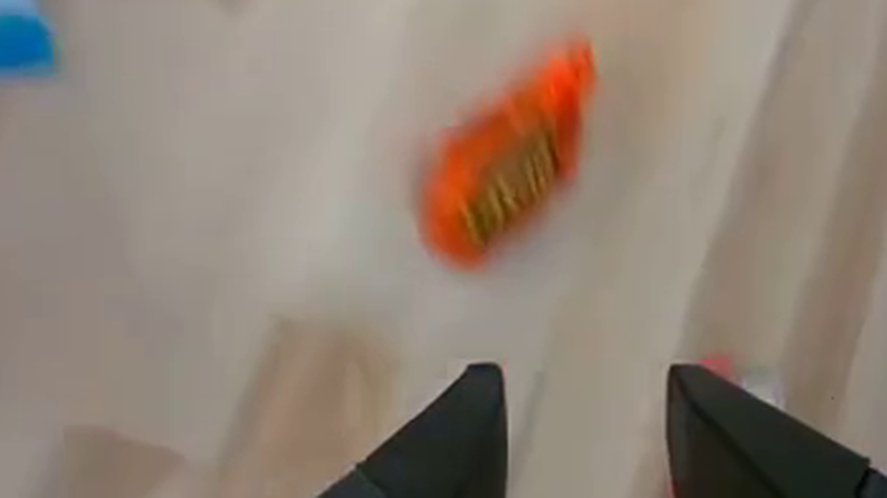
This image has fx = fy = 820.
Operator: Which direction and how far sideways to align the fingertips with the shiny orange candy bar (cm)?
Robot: 1.2 cm to the left
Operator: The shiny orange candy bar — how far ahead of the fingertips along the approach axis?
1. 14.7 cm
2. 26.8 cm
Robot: 1
